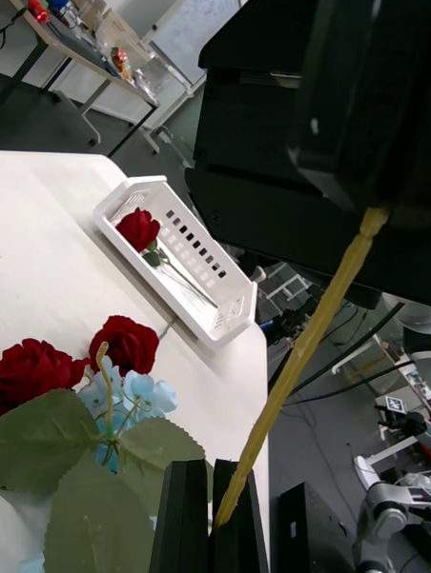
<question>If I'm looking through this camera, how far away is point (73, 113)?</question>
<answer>3309 millimetres</answer>
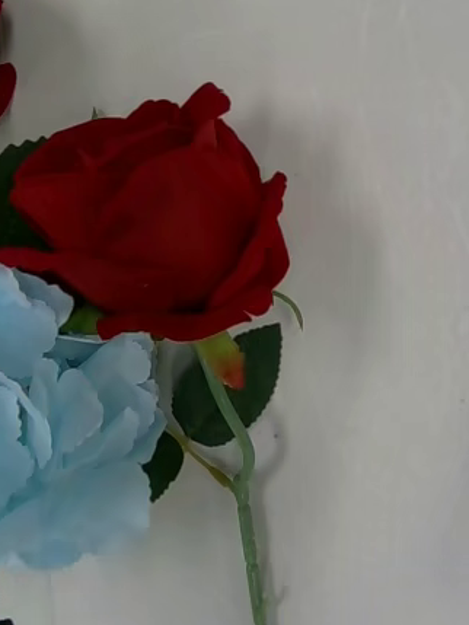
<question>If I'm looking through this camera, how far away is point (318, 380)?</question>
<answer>214 millimetres</answer>
